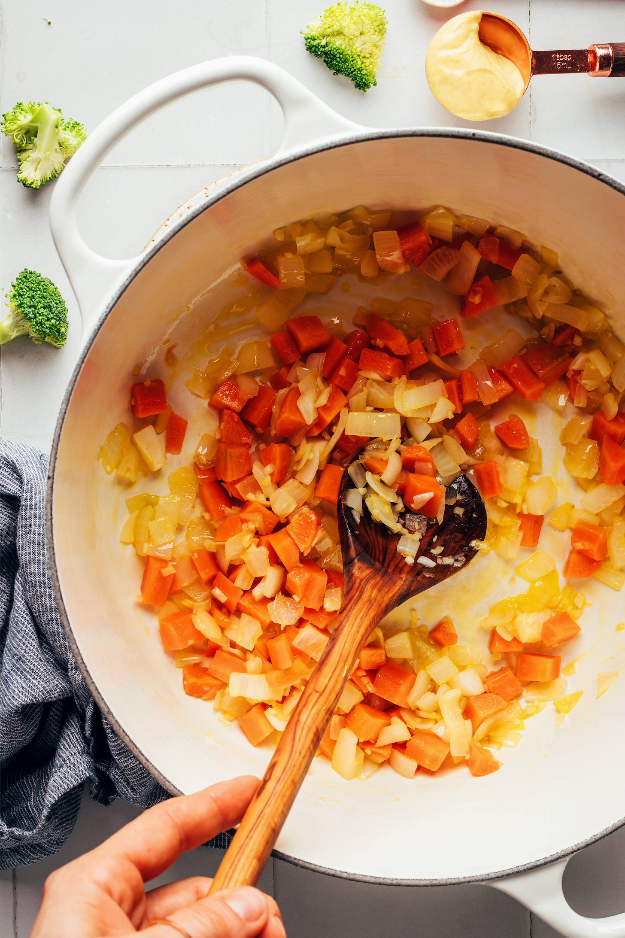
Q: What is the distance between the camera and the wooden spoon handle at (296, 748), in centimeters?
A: 27.1
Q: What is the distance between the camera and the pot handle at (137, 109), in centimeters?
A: 25.2
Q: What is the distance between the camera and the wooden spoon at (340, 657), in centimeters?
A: 29.7
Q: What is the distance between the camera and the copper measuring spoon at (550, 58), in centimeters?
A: 33.5
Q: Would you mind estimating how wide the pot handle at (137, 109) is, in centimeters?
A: 5.3
